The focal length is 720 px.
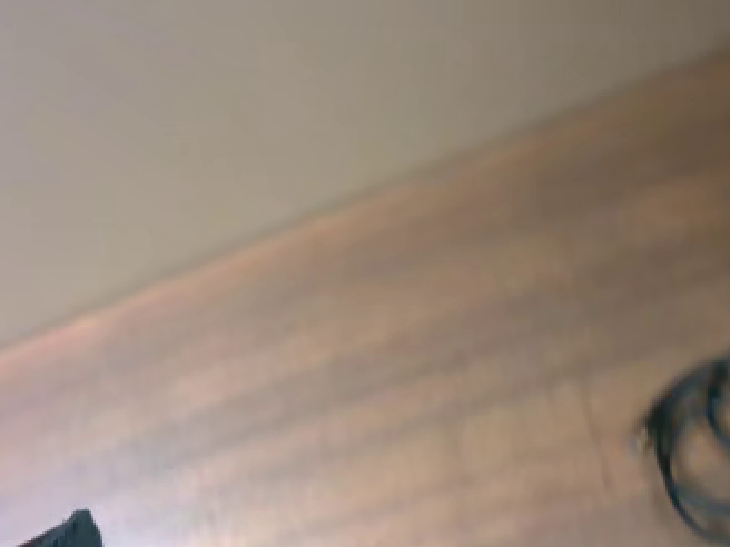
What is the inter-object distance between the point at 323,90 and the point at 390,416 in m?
0.300

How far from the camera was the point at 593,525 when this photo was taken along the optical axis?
469mm

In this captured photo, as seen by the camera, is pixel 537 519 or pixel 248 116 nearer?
pixel 537 519

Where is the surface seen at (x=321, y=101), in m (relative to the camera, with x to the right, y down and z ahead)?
(-0.037, -0.157, 0.676)

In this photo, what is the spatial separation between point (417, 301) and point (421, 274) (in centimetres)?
2.9

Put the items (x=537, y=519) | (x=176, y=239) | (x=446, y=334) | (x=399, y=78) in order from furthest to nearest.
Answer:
(x=176, y=239) > (x=399, y=78) > (x=446, y=334) > (x=537, y=519)

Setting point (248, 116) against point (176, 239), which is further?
point (176, 239)

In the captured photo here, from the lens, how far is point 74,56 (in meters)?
0.615

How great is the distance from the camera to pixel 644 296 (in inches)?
21.91

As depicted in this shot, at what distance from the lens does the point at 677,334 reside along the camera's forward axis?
1.724ft

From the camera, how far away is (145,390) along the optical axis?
2.337ft

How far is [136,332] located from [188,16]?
0.325 metres

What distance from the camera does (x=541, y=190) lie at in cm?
66.6

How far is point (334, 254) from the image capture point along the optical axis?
0.721 metres

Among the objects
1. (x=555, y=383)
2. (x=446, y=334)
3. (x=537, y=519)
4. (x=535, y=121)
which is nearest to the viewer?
(x=537, y=519)

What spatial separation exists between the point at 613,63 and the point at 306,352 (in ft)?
1.326

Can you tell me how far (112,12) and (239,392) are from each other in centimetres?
32.9

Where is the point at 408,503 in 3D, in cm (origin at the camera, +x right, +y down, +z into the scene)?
(3.3, 17.2, 53.4)

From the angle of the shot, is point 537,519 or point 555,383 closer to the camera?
point 537,519

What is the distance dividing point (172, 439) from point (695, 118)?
1.837 feet

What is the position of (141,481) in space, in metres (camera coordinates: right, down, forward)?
(-0.192, 0.181, 0.647)

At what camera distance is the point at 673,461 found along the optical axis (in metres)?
0.472

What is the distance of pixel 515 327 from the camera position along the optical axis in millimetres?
588
